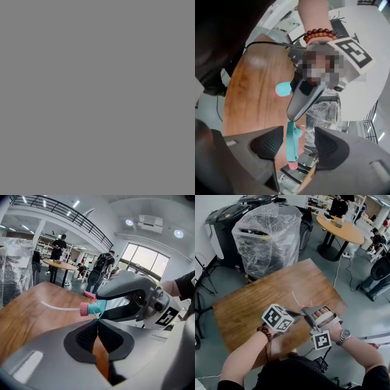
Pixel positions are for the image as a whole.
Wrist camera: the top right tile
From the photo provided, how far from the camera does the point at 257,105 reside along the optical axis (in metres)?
0.259

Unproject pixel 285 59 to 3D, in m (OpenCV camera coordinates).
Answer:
(-0.065, -0.304, 0.412)

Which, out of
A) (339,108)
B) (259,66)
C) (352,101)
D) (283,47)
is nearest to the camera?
(259,66)

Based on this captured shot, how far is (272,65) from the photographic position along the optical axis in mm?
330

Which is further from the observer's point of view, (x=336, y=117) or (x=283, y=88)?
(x=336, y=117)

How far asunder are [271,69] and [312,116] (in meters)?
0.554

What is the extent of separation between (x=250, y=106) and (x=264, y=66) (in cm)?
22.5

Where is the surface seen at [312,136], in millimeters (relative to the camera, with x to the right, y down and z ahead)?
(232, 470, 590)

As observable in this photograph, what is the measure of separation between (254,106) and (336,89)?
321mm

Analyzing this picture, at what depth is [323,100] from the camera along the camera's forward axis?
3.913 ft

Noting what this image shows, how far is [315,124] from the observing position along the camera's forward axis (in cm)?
60.1

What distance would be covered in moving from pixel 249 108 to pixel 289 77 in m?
0.326

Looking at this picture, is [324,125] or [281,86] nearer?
[281,86]

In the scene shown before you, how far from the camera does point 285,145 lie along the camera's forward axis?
331 millimetres

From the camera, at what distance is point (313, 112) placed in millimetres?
658

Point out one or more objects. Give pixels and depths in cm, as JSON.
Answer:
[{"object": "teal bottle", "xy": [283, 89], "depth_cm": 29.9}]

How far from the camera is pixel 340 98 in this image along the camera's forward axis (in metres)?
1.385

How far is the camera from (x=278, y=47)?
0.366 metres
